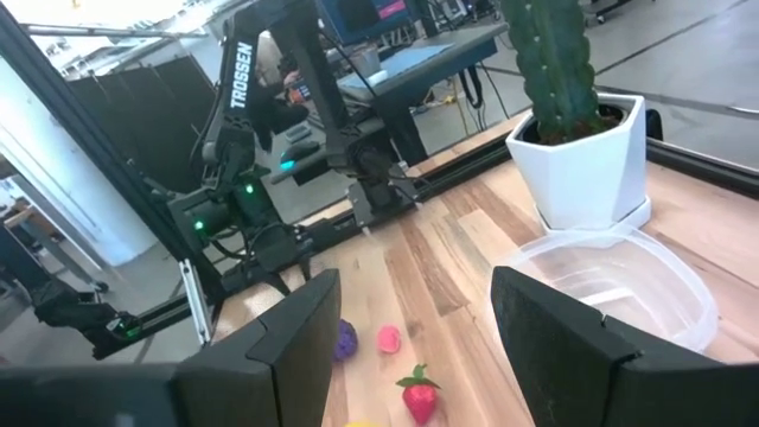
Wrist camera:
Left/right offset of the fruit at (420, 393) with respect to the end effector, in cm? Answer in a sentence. Measured sideways from the fingers, the position of the fruit at (420, 393) is 2.6 centimetres to the right.
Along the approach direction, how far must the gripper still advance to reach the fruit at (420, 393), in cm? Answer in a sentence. The along-axis distance from the fingertips to the fruit at (420, 393) works out to 18.3 centimetres.
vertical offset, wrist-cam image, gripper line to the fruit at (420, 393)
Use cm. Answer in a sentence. Seen from the wrist camera, the fruit at (420, 393) sits off the gripper axis vertically, at 22.6 centimetres down.
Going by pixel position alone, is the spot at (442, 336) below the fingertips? Yes.
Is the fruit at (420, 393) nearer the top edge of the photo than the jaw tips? No.
